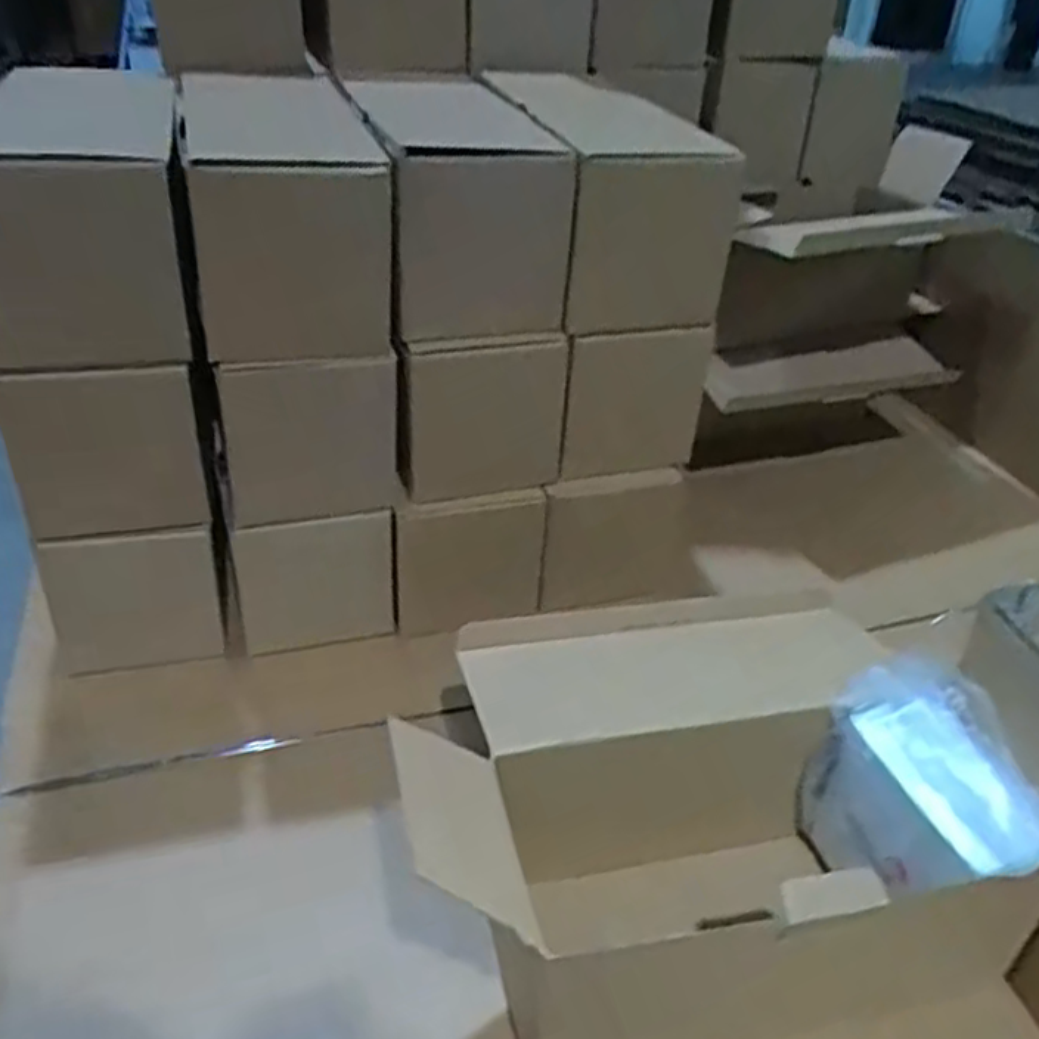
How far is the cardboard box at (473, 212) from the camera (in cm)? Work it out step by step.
Edge pixels: (459, 79), (459, 341)
Actual size ≈ 15.3 cm
Size in pixels = 341 − 79 = 262 px
Focal length ≈ 910 px
Distance = focal length × actual size / size in pixels = 910 × 15.3 / 262 = 53.1 cm
